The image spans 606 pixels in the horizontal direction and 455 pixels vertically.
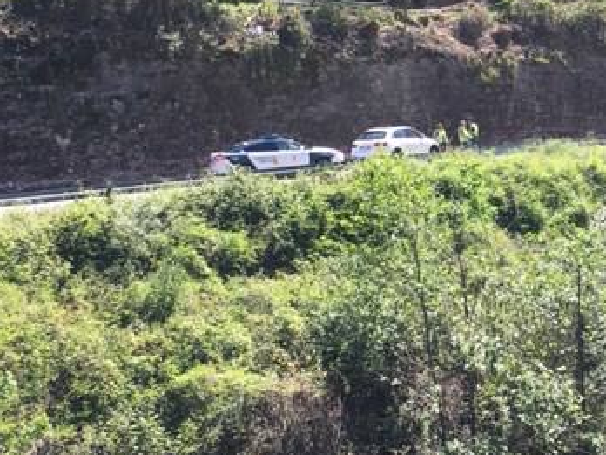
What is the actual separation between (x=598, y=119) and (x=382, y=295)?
24313mm

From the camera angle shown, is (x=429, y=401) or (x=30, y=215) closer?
(x=429, y=401)

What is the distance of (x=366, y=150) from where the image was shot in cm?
2689

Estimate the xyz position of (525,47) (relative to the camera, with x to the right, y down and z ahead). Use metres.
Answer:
(9.95, -8.04, 34.04)

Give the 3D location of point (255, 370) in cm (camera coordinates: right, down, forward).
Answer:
(-90, 275, 1558)

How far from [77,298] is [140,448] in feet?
12.7

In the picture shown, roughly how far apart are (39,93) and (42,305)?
40.3 feet

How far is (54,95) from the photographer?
86.8 feet

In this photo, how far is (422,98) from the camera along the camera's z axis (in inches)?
1254

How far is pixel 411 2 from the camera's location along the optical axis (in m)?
34.6

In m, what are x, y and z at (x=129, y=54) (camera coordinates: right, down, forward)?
(-5.97, -6.00, 27.63)

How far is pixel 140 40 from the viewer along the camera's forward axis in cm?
2788

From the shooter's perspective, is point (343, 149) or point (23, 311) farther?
point (343, 149)

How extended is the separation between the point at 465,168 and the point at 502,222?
202 centimetres

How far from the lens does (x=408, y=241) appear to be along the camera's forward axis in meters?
13.6

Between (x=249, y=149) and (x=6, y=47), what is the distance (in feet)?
27.9

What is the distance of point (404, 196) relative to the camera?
1380 centimetres

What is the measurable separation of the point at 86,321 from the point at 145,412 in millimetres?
2548

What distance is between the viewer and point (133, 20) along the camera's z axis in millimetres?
28139

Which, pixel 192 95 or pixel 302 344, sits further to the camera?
pixel 192 95

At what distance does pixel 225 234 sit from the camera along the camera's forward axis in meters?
19.1

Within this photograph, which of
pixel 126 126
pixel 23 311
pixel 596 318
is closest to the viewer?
pixel 596 318

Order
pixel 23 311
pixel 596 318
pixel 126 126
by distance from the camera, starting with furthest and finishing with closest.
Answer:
pixel 126 126
pixel 23 311
pixel 596 318
